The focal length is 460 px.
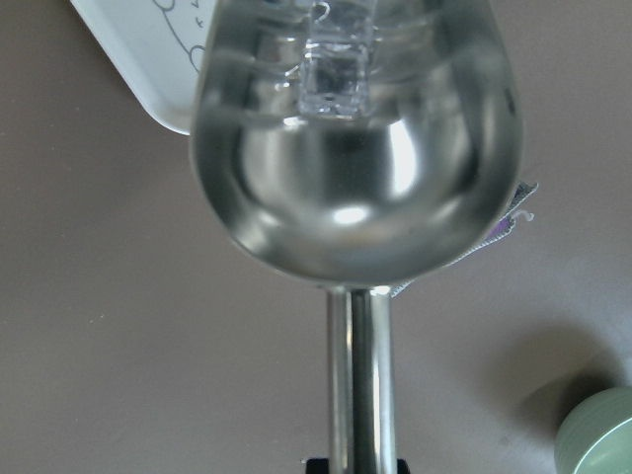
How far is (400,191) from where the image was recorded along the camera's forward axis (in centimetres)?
13.0

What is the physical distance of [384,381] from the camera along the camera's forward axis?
0.101 metres

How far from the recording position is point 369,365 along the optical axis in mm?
100

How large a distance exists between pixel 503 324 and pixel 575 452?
4.81 inches

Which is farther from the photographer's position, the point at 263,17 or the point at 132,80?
the point at 132,80

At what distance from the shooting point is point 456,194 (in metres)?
0.148

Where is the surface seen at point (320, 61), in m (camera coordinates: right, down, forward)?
(0.001, -0.052, 0.135)

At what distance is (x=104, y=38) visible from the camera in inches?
9.99

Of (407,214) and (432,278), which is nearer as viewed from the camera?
(407,214)

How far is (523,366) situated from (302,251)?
34.2 centimetres

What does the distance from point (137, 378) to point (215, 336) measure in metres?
0.068

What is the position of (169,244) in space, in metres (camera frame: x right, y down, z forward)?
(-0.100, 0.006, 0.309)

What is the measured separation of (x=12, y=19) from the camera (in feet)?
0.821

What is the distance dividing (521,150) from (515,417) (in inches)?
9.96

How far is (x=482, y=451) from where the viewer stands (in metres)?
0.422

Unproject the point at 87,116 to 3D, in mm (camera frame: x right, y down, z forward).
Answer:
(-138, -72, 273)

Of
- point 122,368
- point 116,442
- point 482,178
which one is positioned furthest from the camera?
point 116,442

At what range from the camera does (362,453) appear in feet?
0.311

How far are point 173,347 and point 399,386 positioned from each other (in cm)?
18.5

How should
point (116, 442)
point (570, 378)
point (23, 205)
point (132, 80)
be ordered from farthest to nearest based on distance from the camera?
point (570, 378), point (116, 442), point (23, 205), point (132, 80)

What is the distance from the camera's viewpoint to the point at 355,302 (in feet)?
0.342

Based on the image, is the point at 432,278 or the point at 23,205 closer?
the point at 23,205

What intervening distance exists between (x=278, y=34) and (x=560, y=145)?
0.847ft
